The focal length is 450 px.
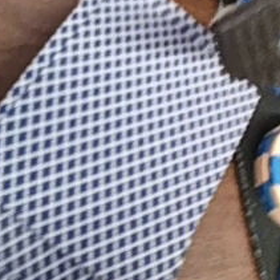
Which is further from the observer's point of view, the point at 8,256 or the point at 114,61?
the point at 114,61

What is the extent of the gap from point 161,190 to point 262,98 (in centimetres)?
6.8

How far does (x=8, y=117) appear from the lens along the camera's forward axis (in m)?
0.111

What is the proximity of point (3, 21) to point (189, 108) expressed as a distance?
2.56 inches

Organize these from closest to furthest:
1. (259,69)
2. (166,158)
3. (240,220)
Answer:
(259,69) < (166,158) < (240,220)

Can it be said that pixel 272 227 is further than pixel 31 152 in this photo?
Yes

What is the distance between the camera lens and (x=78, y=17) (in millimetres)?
131

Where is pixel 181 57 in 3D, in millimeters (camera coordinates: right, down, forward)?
(14, -27, 146)

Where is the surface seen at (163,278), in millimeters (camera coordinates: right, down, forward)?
(7, 38, 121)

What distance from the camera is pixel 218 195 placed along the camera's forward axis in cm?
15.4

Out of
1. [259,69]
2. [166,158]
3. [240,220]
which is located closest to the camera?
[259,69]

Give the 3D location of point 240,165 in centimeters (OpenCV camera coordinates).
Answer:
(3.6, 0.9, 15.8)

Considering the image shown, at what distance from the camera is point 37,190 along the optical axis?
0.112m

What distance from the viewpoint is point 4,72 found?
13.1cm

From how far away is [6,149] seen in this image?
110 millimetres

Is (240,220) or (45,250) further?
(240,220)

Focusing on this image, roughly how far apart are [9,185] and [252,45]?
68 millimetres

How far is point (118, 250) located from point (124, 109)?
1.59 inches

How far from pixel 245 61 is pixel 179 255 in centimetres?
5.7

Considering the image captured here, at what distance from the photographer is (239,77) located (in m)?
0.107

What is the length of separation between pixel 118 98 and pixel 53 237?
0.146 feet

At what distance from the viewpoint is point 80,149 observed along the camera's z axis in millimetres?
120

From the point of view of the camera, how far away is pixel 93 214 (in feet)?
0.385
